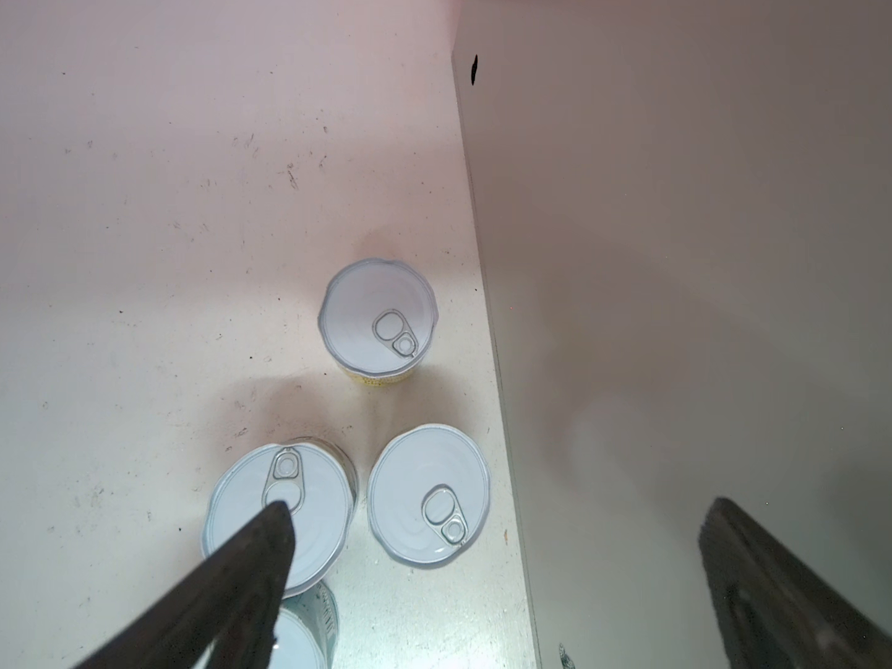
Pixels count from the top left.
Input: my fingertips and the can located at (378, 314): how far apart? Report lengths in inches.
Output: 7.6 inches
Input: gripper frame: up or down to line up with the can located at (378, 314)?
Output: down
